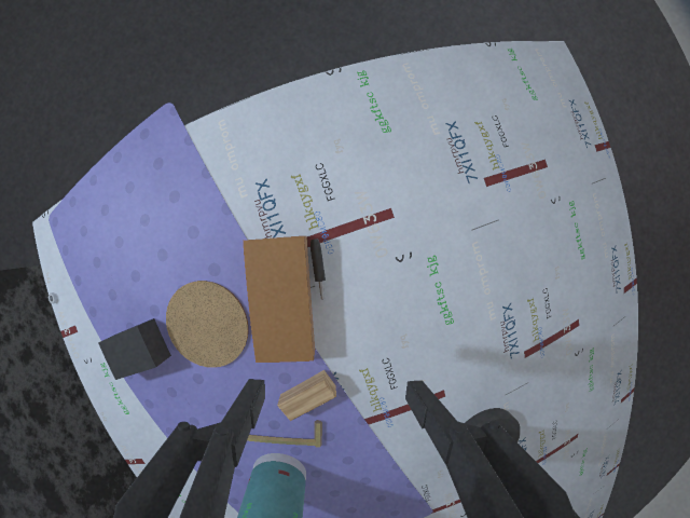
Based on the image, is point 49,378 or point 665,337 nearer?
point 49,378

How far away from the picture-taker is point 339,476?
31.0 centimetres

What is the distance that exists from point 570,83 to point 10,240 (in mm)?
2541

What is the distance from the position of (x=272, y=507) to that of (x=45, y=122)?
2.174 meters

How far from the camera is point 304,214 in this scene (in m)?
0.288

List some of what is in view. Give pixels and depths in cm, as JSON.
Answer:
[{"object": "block", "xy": [279, 299], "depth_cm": 26.0}, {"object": "plug", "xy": [318, 264], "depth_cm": 28.2}, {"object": "hex key", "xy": [286, 440], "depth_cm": 29.5}, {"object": "coaster", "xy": [207, 324], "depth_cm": 28.5}]

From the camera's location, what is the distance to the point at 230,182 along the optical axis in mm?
282

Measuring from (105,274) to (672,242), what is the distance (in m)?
2.918

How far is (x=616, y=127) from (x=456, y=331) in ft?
6.730

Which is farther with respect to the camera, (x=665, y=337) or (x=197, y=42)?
(x=665, y=337)

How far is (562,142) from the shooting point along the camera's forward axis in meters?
0.299

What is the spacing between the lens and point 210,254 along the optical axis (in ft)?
0.932

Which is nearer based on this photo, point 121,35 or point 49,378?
point 49,378

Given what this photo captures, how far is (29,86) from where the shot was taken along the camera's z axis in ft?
3.387

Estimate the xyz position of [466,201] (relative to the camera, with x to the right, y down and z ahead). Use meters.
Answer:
(0.125, -0.059, 0.296)

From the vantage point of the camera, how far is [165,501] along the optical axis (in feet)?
0.190

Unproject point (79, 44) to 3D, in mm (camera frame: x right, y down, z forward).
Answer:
(-1606, -1335, 1049)

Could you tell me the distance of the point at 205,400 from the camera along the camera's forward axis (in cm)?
29.4
